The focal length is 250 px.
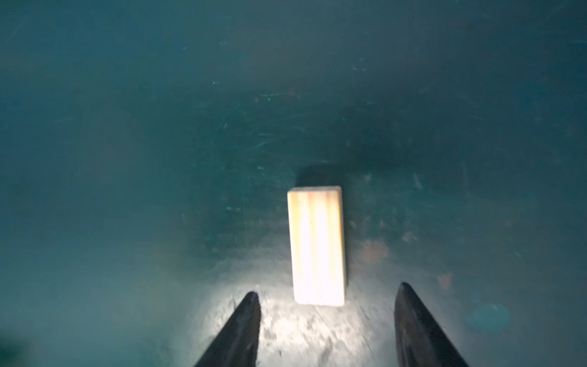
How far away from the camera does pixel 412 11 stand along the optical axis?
11.8 centimetres

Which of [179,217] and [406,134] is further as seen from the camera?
[179,217]

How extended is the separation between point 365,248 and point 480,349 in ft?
0.259

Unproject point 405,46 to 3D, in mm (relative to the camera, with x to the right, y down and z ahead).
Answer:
(60, -69, 122)

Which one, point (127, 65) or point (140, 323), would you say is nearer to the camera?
point (127, 65)

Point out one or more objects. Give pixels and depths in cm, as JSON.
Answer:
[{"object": "dark green counter", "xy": [114, 112], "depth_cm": 18.2}, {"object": "pale tan rectangular wooden plank", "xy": [316, 245], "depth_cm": 13.6}]

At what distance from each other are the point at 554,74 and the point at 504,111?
0.026m

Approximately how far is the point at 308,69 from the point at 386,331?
0.150 metres

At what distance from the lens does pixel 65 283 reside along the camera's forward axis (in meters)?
0.217

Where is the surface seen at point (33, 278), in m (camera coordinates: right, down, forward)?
(-0.206, 0.070, 0.226)

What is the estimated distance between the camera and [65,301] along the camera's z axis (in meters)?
0.219

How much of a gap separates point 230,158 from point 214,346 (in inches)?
4.21

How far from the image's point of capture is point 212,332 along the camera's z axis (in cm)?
18.3

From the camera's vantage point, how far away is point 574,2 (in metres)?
0.098

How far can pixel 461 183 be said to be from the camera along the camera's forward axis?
0.124m

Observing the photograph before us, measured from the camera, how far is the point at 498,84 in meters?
0.112

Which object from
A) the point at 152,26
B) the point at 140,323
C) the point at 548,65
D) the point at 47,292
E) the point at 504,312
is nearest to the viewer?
the point at 548,65

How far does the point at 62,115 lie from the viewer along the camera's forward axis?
7.73 inches
